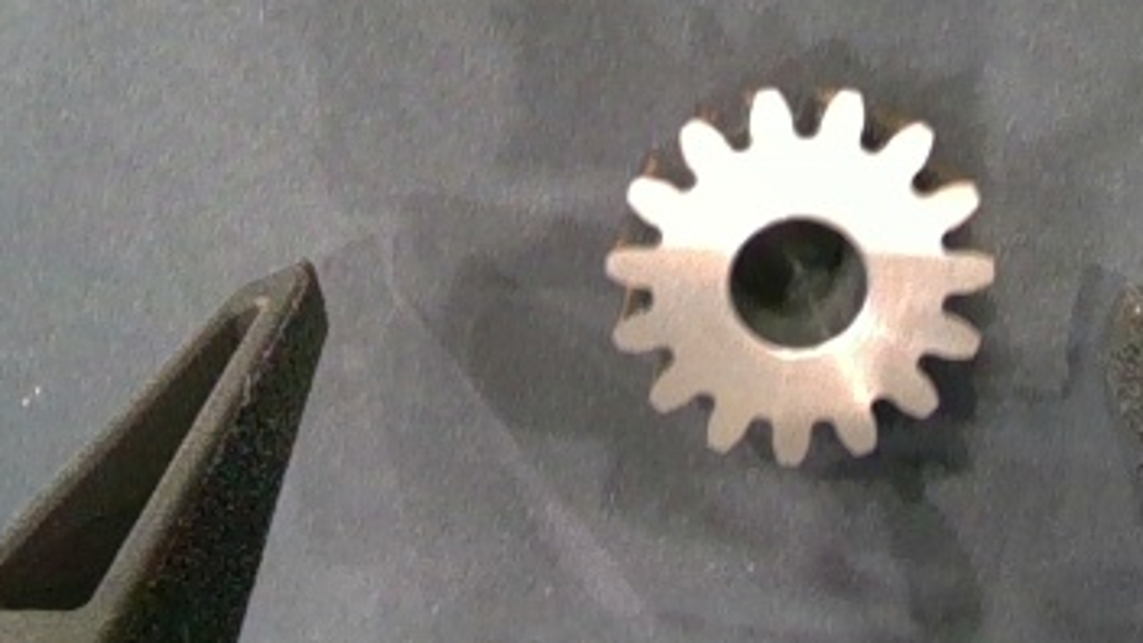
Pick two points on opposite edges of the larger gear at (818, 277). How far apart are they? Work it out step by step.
Physical size ≈ 4.4 cm
Opposite edges: (612, 277), (992, 277)
Apparent size = 992 − 612 = 380 px
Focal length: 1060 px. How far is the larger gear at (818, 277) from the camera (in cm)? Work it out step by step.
Depth = focal length × physical size ÷ apparent size = 1060 × 4.4 ÷ 380 = 12.3 cm
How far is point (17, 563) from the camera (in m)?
0.081
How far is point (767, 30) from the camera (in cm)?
13.0
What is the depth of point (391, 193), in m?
0.139
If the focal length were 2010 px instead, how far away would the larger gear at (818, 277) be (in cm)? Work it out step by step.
Depth = focal length × physical size ÷ apparent size = 2010 × 4.4 ÷ 380 = 23.3 cm
